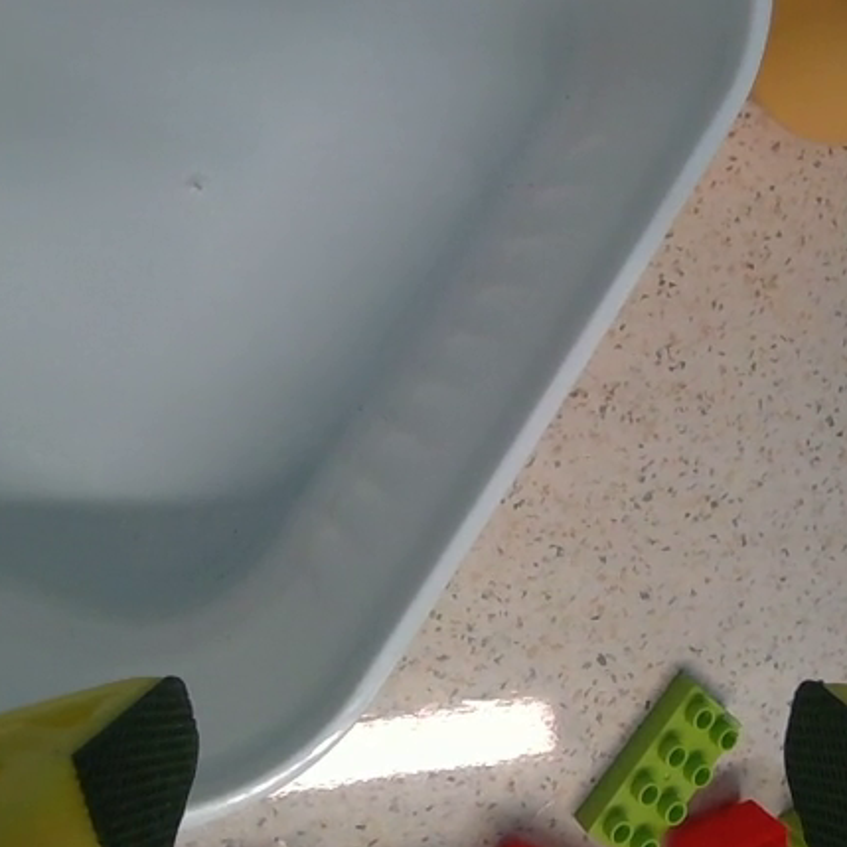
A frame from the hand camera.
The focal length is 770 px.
If the robot picked up the white tray seen at column 245, row 259, it would carry it to the green brick seen at column 666, row 763 by moving it to the right in the frame.
The vertical direction in the picture that takes the white tray seen at column 245, row 259 to the green brick seen at column 666, row 763 is down.
